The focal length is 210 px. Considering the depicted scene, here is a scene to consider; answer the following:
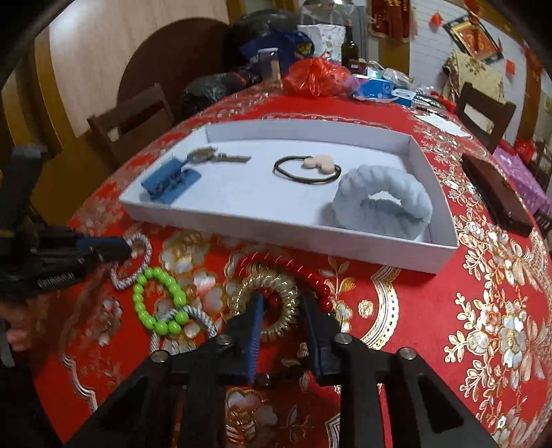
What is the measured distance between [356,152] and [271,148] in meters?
0.119

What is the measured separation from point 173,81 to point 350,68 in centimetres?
82.1

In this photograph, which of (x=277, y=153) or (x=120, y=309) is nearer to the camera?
(x=120, y=309)

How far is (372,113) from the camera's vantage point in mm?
390

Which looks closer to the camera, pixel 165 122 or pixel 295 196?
pixel 295 196

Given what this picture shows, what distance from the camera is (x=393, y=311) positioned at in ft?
0.404

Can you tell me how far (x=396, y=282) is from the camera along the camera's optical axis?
0.136 meters

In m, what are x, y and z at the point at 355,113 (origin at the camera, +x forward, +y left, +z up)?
(0.383, -0.171, 0.290)

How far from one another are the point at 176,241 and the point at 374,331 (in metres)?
0.183

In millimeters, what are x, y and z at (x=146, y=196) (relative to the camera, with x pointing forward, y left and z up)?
(240, 174, 64)

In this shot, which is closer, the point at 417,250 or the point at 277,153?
the point at 417,250

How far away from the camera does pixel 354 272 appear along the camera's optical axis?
0.482 ft

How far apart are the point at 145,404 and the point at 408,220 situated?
0.180 meters

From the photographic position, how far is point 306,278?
0.426 ft

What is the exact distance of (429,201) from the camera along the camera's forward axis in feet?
0.415

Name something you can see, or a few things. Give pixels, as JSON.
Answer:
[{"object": "gold coil tie", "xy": [265, 297]}]

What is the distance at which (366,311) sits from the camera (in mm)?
127

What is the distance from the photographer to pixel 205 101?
2.255ft
